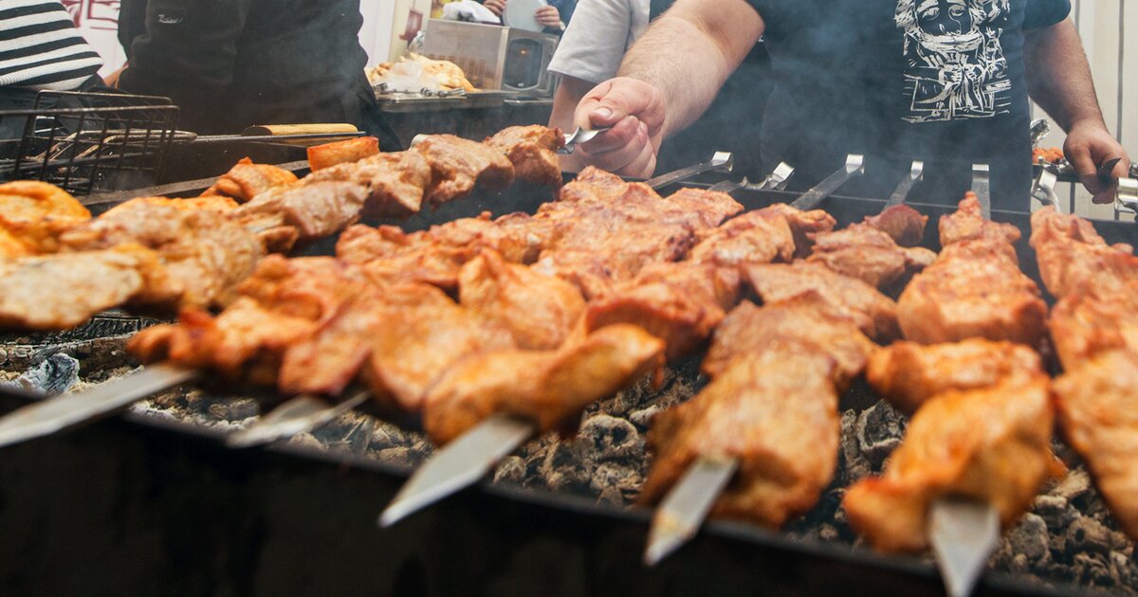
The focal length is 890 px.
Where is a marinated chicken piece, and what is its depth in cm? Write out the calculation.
Pixel: (539, 382)
Endpoints: (422, 414), (661, 351)
Size in the image = sqrt((661 - 422)^2 + (414 - 351)^2) = 247 px
Real size ≈ 9.0 cm
Depth = focal length * real size / size in the image = 890 * 9.0 / 247 = 32.4 cm
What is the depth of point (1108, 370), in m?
0.332
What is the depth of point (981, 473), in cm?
27.9
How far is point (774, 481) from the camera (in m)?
0.299
